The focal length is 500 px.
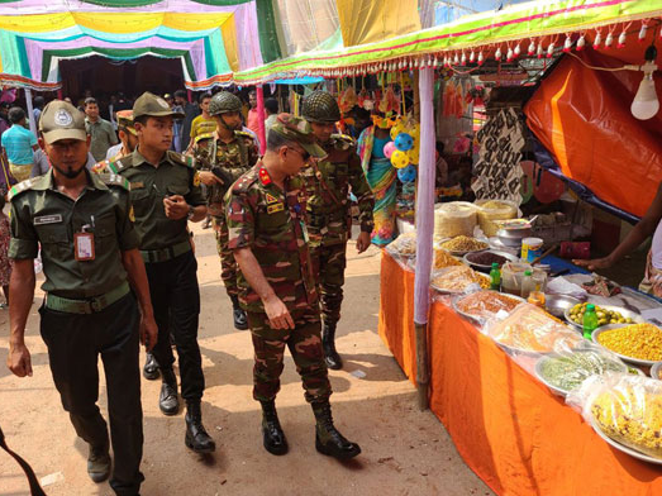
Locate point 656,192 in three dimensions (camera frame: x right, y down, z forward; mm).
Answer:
(2156, -365, 3306)

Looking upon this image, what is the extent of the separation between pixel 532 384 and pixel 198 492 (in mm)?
1951

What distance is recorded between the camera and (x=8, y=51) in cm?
1228

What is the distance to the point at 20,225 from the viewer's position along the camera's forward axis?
2.36m

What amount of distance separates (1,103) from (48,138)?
18125 millimetres

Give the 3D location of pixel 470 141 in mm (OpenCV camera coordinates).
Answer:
(2262, -1738, 8116)

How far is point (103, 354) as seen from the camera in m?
2.56

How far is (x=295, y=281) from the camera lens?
2889mm

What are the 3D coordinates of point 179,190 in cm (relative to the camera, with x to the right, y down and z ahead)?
(-98, -37, 325)

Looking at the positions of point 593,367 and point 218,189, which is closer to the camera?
point 593,367

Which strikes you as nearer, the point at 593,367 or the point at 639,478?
the point at 639,478

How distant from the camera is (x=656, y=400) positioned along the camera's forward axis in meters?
1.85

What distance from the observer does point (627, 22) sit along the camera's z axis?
5.61 feet

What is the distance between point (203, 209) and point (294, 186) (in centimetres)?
75

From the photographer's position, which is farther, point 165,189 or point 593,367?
point 165,189

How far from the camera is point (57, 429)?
11.5 ft

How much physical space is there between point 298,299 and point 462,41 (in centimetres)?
163

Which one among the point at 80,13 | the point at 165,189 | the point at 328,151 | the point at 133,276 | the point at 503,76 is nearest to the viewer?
the point at 133,276

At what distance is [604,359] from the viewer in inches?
91.0

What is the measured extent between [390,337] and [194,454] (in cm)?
189

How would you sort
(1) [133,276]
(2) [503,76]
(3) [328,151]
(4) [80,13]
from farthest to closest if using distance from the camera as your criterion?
(4) [80,13] → (2) [503,76] → (3) [328,151] → (1) [133,276]

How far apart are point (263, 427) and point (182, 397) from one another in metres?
0.65

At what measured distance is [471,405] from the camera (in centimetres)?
293
